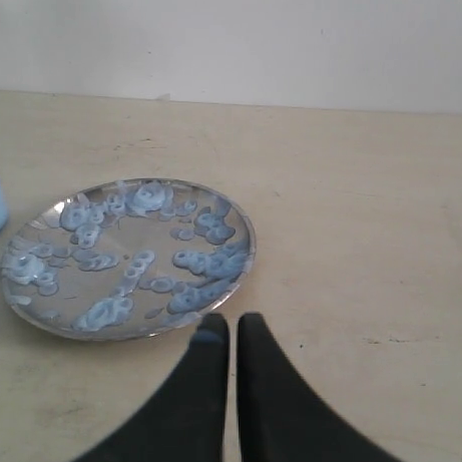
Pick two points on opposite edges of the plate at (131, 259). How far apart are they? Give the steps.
Actual span ≈ 19.0 cm
Edge pixels: (1, 274), (254, 244)
Span in pixels = √((254 - 1)² + (274 - 244)²) = 255 px
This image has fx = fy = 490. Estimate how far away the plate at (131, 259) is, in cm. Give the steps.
Distance from the camera = focal length · actual span / span in pixels = 490 · 19.0 / 255 = 36.5 cm
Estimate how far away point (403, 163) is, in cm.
53.4
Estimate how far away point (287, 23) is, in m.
0.606
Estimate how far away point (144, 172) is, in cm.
52.3
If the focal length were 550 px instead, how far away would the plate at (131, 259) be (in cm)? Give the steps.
Distance from the camera = focal length · actual span / span in pixels = 550 · 19.0 / 255 = 41.0 cm
